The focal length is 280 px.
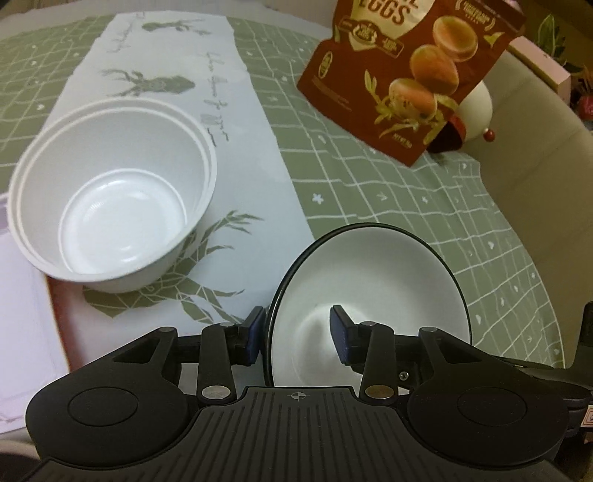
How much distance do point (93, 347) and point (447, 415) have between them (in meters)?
0.20

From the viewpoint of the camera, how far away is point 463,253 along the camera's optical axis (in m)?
0.36

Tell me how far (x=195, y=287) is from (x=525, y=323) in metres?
0.52

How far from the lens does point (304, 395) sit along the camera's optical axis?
61 mm

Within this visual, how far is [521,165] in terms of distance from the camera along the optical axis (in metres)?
0.46

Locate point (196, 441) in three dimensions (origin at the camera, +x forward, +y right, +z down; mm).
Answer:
(43, -20, 39)

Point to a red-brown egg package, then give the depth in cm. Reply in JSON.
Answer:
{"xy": [403, 74], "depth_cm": 33.4}

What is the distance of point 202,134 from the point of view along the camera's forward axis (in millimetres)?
177

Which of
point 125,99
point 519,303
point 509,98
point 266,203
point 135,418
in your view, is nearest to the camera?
point 135,418

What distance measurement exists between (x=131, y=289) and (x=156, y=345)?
10.4 cm

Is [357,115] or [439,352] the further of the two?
[357,115]

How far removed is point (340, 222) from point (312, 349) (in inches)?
6.16

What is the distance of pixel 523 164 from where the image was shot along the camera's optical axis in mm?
459

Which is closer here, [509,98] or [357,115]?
[357,115]

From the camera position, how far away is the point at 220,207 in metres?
0.24

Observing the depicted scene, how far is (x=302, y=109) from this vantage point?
15.30 inches

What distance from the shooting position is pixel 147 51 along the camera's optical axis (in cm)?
33.7

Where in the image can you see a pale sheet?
(22, 296)

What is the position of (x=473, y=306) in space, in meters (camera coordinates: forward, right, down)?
(0.314, 0.239, 0.082)
